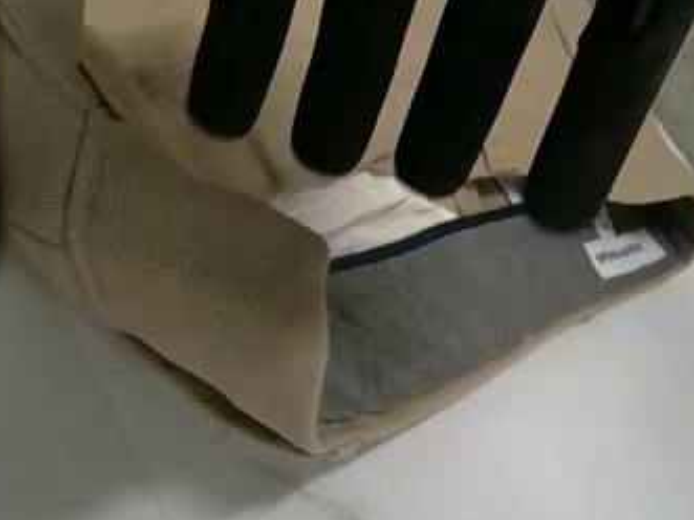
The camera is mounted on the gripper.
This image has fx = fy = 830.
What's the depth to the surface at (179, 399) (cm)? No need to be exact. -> Close to 16 cm.
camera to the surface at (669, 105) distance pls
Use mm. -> Roughly 609 mm from the viewpoint.
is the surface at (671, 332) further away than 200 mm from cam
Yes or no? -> yes
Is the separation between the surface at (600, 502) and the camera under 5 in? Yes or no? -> no
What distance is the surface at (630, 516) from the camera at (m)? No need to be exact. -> It's 0.27 m away.
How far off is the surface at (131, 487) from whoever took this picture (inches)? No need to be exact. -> Looks like 6 in.
